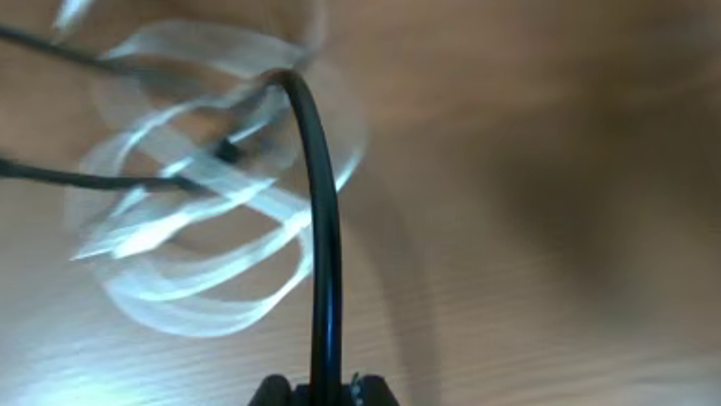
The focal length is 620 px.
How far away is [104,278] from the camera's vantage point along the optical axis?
24.8cm

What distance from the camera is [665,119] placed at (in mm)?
368

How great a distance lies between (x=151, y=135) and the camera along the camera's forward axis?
251 mm

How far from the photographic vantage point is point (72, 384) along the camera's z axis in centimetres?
24.6

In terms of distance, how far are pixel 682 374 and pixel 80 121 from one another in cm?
37.2

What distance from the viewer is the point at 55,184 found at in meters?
0.24

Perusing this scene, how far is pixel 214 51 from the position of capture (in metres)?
0.26

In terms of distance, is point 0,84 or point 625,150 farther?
point 625,150

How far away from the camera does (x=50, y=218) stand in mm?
238

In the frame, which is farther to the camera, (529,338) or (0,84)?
(529,338)

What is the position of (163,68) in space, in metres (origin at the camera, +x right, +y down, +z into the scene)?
(-0.083, -0.056, 0.251)

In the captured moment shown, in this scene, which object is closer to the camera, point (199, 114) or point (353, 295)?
point (199, 114)

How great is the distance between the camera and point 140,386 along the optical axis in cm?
25.8

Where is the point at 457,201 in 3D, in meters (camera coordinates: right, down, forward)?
(0.048, -0.001, 0.315)

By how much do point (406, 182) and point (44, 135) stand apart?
0.16 metres

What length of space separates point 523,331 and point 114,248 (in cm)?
21.6

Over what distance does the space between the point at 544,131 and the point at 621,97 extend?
2.26 inches
